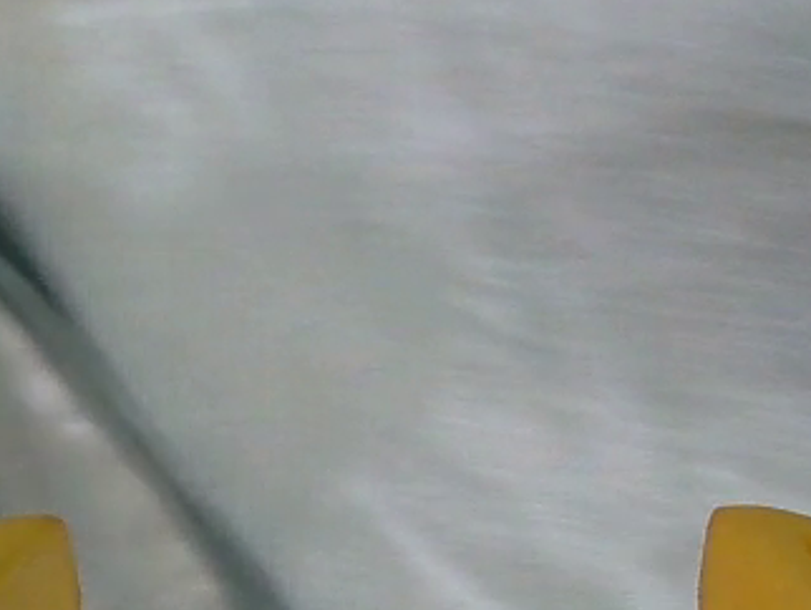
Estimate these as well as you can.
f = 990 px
Q1. How far laterally do the gripper fingers have to travel to be aligned with the trousers seen at (522,215)? Round it.
A1. 1in right

Q2. The trousers seen at (522,215) is how far from the camera? Round it.
A2. approx. 7in

